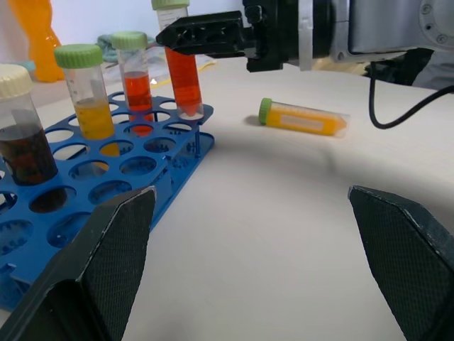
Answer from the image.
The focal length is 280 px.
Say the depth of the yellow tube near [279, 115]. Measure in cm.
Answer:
Estimated at 38.5 centimetres.
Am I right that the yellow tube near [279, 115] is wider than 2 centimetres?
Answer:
yes
